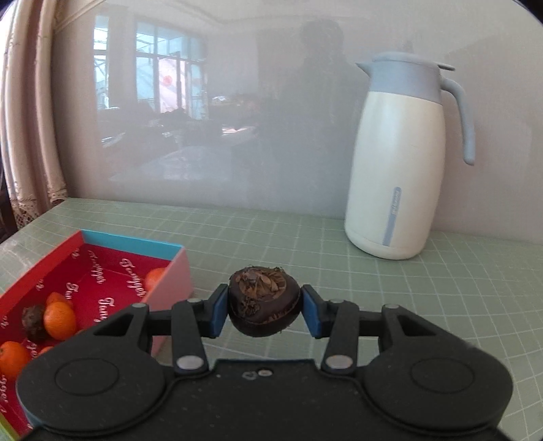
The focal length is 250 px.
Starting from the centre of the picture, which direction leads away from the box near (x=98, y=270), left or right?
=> right
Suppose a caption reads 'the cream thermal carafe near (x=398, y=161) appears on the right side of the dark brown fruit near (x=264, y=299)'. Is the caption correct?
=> yes
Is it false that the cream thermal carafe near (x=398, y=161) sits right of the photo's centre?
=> no
